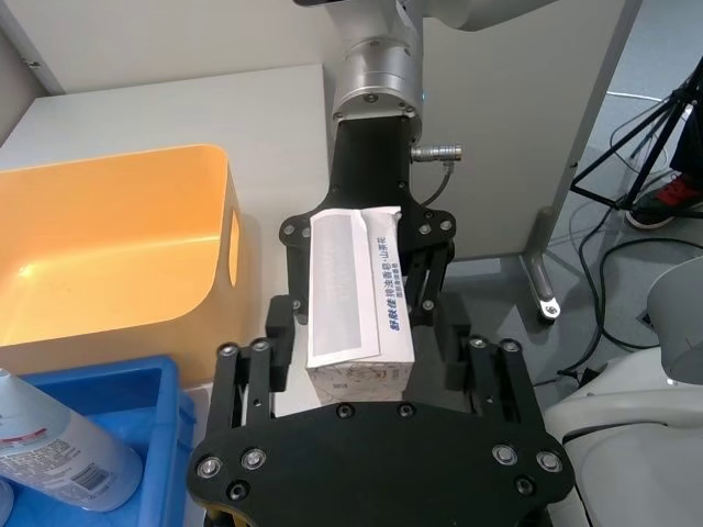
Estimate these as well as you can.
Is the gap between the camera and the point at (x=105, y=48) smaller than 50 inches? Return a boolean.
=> True
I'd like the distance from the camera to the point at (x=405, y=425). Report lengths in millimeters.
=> 105 millimeters.
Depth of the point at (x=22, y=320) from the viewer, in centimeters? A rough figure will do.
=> 44 centimeters.
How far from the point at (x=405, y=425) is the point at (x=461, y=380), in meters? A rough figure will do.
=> 0.04 meters.
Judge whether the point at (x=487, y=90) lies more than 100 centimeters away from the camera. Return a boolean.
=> False
